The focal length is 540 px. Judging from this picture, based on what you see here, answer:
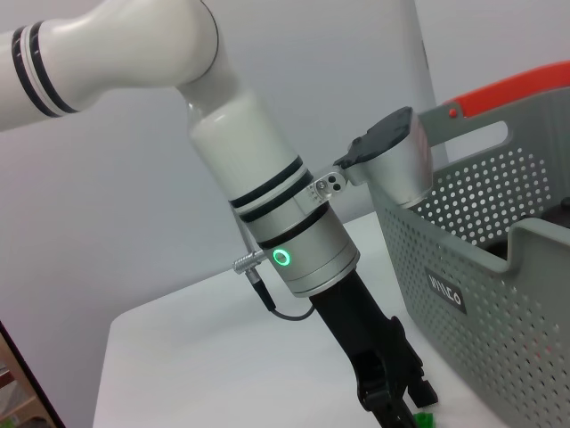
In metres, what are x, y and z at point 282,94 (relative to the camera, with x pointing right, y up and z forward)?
(-0.011, 0.175, 0.773)

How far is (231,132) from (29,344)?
0.671 meters

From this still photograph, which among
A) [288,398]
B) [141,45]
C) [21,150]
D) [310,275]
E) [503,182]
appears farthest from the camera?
[21,150]

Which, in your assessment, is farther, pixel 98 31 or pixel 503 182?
pixel 503 182

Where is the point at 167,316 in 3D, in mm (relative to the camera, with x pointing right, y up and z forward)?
(-171, -140, 754)

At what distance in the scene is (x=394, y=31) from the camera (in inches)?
30.38

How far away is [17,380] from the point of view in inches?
70.50

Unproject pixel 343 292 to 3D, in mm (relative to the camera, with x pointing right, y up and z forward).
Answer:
(37, -54, 382)

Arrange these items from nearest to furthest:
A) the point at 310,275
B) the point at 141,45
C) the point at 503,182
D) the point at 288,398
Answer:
the point at 141,45 < the point at 310,275 < the point at 288,398 < the point at 503,182

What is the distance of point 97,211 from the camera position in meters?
0.785

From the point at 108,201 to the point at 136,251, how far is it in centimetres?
8.8

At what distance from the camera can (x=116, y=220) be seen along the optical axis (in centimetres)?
79.4

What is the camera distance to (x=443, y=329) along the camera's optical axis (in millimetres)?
448

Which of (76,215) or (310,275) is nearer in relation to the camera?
(310,275)

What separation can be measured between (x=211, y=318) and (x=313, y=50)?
39.5 centimetres

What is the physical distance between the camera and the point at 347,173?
0.371m

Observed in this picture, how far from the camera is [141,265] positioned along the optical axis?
824 millimetres

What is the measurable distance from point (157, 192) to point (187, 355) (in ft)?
0.843

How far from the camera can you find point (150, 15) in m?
0.315

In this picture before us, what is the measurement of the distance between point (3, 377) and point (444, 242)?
2.039 m

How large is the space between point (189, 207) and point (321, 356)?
347 millimetres

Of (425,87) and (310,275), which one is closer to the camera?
(310,275)

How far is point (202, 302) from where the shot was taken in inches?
29.88
